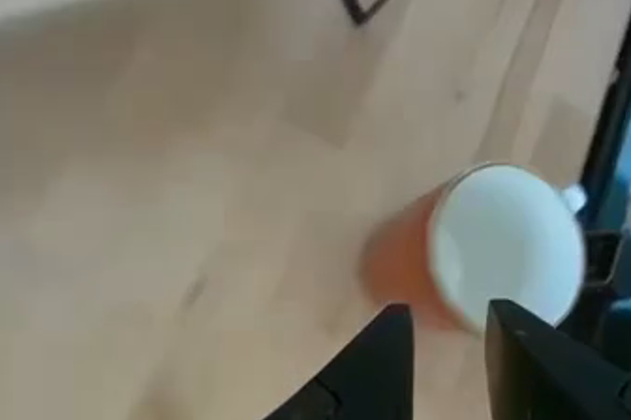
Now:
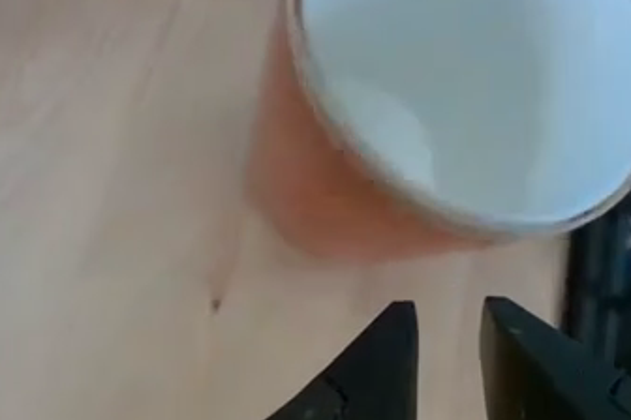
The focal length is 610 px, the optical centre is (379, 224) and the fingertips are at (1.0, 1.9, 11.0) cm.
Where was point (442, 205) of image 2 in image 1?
[466, 315]
